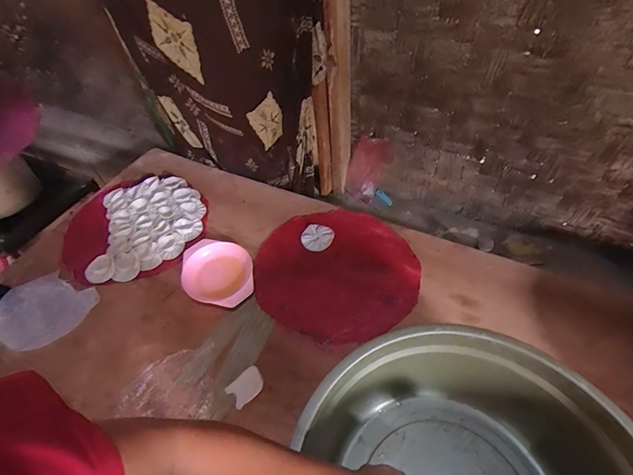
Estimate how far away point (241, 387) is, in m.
0.617
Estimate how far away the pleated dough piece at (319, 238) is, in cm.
82.8
